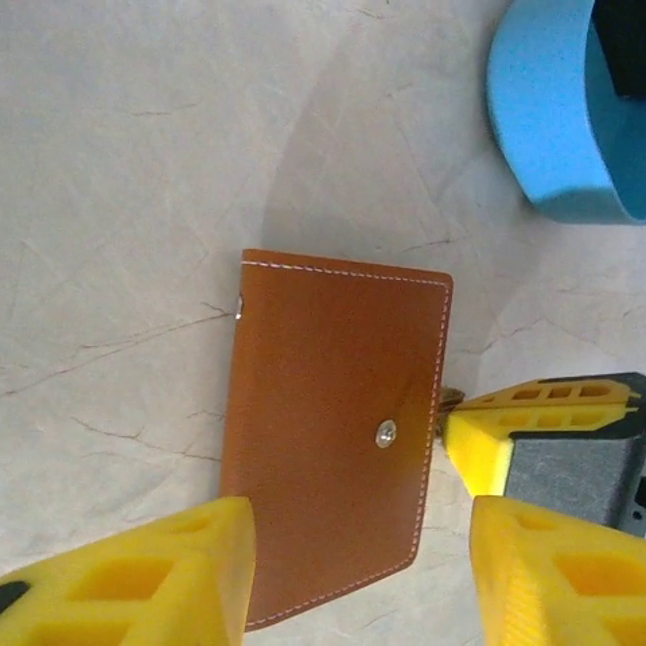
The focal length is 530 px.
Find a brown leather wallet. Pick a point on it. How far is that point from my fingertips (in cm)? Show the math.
Where the fingertips would meet: pixel (361, 524), depth ≈ 9.3 cm
Brown leather wallet: pixel (339, 349), depth ≈ 15.2 cm
Forward = object depth - fingertip depth = 15.2 - 9.3 = 5.9 cm
Right of the fingertips ≈ -0.6 cm
Down from the fingertips ≈ -2.8 cm
Distance = √(forward² + right² + down²) = √(5.9² + (-0.6)² + (-2.8)²) = 6.6 cm
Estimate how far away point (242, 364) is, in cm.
13.6
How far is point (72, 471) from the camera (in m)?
0.13
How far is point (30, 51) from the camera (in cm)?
11.0
